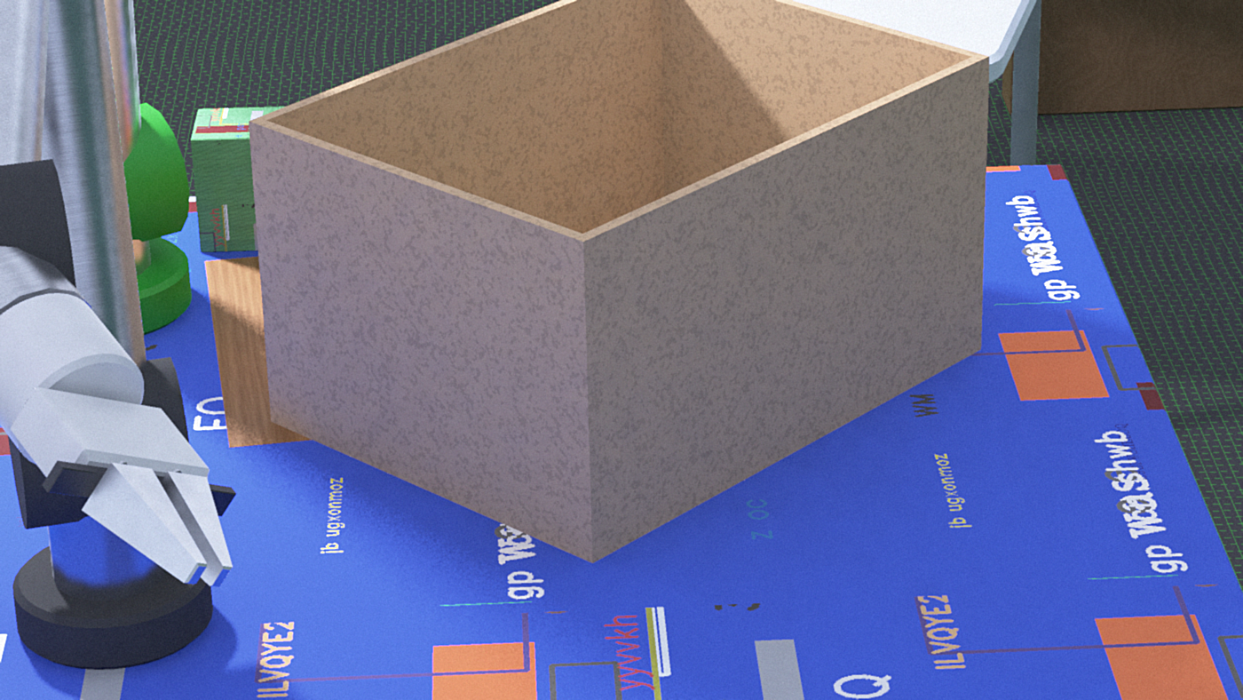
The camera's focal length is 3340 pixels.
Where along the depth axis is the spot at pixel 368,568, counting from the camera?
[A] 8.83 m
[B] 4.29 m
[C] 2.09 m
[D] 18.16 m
C
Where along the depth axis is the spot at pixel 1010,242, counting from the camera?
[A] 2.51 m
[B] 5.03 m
A
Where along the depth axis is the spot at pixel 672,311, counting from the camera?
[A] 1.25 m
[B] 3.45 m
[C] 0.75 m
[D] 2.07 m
D
